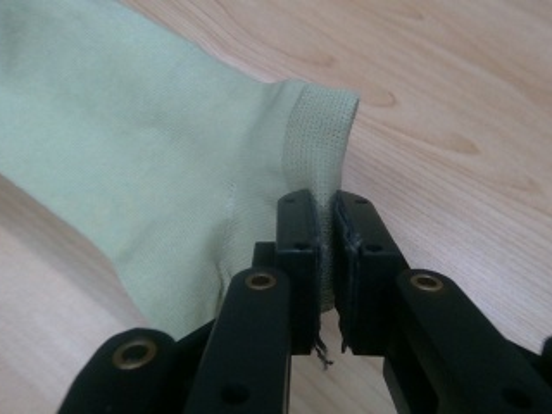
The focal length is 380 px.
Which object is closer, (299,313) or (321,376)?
(299,313)

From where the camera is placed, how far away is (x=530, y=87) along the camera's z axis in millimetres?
212

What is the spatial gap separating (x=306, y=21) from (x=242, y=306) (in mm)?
204

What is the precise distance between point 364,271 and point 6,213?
0.183 meters

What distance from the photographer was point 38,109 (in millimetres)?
194

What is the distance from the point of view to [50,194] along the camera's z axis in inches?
7.18

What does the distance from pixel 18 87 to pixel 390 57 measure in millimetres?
203

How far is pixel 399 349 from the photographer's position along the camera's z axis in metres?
0.074

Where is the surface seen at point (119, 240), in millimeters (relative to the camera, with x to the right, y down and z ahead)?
(-72, 16, 174)

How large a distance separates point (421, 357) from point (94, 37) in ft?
0.695

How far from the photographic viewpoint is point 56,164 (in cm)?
18.7

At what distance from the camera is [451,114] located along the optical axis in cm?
20.4

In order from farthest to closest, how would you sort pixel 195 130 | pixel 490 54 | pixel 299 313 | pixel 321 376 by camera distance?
pixel 490 54 > pixel 195 130 > pixel 321 376 > pixel 299 313

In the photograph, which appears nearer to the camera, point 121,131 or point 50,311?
point 50,311

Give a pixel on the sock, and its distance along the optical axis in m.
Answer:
(107, 137), 0.191 m

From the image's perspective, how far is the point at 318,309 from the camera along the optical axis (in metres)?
0.080

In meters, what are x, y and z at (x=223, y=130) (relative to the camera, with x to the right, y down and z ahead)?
(-0.025, -0.037, 0.179)

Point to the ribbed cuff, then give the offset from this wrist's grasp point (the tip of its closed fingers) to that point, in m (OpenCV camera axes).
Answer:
(311, 144), offset (-0.001, -0.027, -0.004)

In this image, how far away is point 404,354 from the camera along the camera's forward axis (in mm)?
72
